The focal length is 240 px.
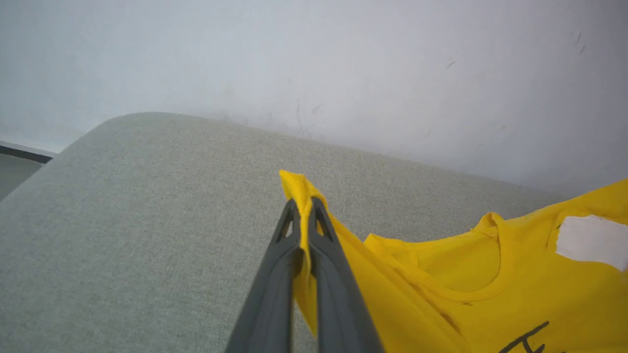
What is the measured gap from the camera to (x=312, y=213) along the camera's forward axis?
0.092 meters

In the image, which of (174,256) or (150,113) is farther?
(150,113)

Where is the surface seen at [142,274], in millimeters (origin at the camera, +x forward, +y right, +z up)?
(199, -142, -87)

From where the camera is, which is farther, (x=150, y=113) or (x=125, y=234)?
(x=150, y=113)

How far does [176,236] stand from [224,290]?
0.242ft

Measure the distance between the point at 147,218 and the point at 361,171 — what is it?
261 mm

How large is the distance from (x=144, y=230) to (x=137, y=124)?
0.214 metres

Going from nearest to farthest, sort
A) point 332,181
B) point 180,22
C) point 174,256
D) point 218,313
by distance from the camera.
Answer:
1. point 218,313
2. point 174,256
3. point 332,181
4. point 180,22

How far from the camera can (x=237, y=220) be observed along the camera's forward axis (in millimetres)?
249

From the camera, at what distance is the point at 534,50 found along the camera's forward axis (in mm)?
359

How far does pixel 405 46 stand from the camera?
0.387 meters

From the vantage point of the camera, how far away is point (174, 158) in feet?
1.016

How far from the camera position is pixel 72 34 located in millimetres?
439

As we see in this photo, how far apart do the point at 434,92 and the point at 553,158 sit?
0.976 feet

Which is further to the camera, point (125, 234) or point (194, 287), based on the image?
point (125, 234)

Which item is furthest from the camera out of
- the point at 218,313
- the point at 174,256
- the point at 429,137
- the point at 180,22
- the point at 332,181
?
the point at 429,137

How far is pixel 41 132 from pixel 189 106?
0.504 metres

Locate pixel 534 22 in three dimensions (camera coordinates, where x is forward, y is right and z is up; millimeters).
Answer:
(336, 326, 217)

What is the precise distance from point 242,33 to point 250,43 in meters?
0.020

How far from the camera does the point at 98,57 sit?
467mm

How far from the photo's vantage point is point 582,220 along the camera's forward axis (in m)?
0.253

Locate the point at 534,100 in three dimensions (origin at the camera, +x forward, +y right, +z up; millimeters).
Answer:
(407, 386, 122)

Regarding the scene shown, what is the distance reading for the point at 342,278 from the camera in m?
0.064
